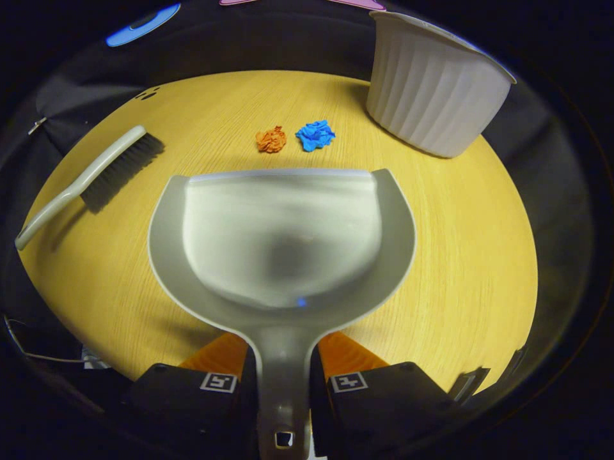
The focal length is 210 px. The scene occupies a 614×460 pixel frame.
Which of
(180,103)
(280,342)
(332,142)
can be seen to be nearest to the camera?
(280,342)

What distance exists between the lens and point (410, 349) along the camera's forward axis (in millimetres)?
135

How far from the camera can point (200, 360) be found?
7.6 centimetres

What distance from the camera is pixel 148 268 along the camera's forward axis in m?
0.146

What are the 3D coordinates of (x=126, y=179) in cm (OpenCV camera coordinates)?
(-23.7, -8.1, 18.6)

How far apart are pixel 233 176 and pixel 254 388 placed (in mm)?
179

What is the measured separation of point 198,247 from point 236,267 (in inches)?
1.58

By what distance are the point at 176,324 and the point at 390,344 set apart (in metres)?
0.181

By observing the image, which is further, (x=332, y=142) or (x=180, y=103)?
(x=180, y=103)

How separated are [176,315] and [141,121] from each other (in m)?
0.446

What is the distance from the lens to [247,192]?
172mm

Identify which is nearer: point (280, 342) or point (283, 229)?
point (280, 342)

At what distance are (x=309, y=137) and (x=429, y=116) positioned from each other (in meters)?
0.161

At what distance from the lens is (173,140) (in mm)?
227

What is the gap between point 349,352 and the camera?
9.4cm

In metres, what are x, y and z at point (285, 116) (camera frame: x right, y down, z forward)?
(-0.026, -0.190, 0.258)

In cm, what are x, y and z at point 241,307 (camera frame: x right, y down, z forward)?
(-4.7, 6.6, 13.6)

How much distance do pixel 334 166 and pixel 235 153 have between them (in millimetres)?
117

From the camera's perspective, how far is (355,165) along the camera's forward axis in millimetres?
220

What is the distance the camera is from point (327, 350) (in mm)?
98

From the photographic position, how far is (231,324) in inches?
4.31

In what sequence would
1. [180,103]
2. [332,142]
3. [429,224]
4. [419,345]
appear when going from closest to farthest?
[419,345] < [429,224] < [332,142] < [180,103]

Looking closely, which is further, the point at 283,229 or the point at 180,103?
the point at 180,103
